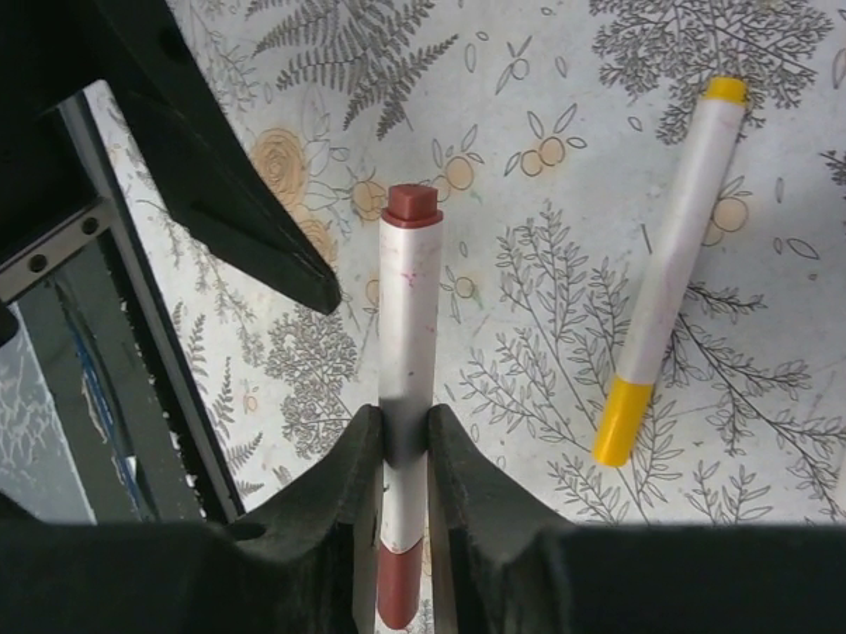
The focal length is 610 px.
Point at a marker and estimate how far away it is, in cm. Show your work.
Location: (720, 111)
Edges: (610, 466), (730, 78)
Apparent span = √((730 - 610)² + (466 - 78)²) = 406 px
True span ≈ 12.2 cm
Distance from the camera = focal length × true span / apparent span = 610 × 12.2 / 406 = 18.3 cm
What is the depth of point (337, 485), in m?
0.092
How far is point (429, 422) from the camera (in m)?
0.132
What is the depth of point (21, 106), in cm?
15.7
